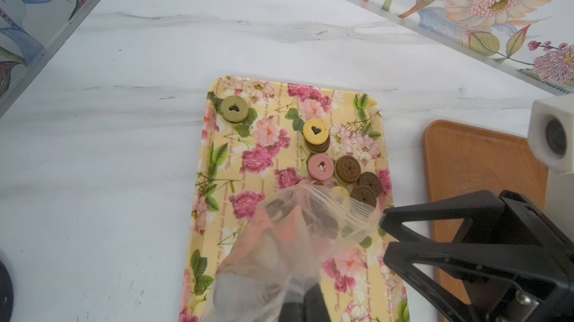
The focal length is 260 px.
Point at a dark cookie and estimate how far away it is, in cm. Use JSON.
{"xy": [348, 168], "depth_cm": 28.8}
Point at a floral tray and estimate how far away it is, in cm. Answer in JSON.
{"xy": [254, 154], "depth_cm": 27.9}
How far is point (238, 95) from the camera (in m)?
0.301
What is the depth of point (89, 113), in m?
0.256
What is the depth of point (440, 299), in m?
0.160
